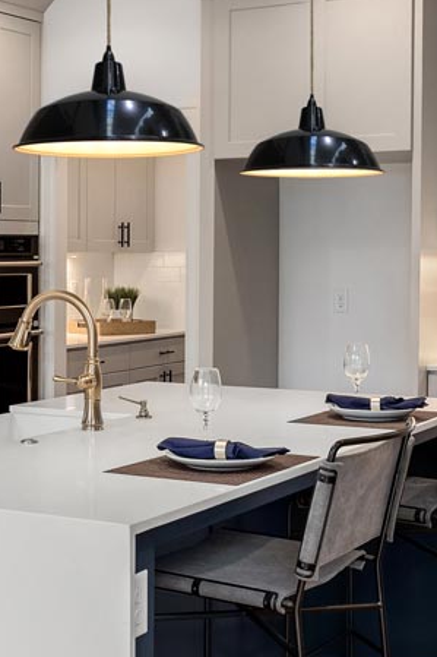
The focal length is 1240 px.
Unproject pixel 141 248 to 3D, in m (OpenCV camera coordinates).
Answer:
(-0.48, -0.50, 7.71)

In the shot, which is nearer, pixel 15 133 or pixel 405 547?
pixel 405 547

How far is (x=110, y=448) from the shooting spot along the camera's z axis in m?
3.06

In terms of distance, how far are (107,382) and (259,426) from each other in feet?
11.1

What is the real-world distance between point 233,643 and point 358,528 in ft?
2.77

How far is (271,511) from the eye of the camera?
3.64 metres

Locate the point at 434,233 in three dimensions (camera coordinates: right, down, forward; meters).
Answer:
(0.92, -0.41, 5.32)

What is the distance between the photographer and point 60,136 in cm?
292

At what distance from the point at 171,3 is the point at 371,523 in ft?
12.0

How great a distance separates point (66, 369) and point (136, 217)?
1690 millimetres

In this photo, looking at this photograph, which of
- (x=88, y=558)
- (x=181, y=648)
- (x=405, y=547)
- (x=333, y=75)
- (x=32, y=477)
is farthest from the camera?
(x=333, y=75)

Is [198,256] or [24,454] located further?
[198,256]

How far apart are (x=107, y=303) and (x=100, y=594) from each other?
18.5ft

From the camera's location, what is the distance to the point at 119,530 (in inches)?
84.9

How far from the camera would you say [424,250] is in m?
5.21

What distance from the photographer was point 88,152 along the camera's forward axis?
3357 mm

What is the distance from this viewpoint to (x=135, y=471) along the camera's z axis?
2.72 m

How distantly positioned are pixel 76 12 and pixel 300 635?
4.30 metres

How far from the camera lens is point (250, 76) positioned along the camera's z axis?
551 cm

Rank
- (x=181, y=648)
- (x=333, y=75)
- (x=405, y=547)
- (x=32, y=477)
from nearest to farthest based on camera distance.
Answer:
(x=32, y=477), (x=181, y=648), (x=405, y=547), (x=333, y=75)

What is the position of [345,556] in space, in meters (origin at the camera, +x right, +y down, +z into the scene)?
(0.28, 0.51, 2.79)

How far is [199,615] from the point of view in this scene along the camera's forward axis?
2903 millimetres

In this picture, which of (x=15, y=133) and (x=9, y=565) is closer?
(x=9, y=565)
